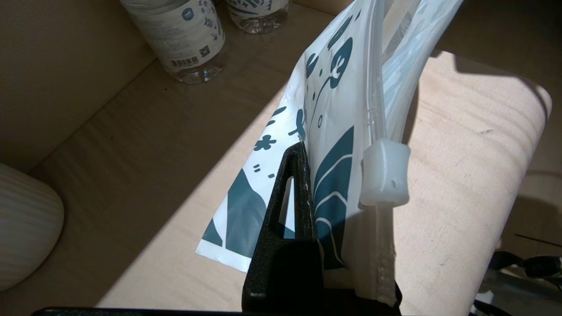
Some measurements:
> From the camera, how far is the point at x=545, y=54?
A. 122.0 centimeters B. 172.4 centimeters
A
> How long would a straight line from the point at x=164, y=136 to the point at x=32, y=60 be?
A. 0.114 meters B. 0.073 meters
A
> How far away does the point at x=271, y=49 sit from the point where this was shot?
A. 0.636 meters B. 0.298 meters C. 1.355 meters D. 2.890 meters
B
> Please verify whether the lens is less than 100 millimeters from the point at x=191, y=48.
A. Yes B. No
B
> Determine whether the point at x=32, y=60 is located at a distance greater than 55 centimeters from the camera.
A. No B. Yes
A
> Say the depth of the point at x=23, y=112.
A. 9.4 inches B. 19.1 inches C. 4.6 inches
A
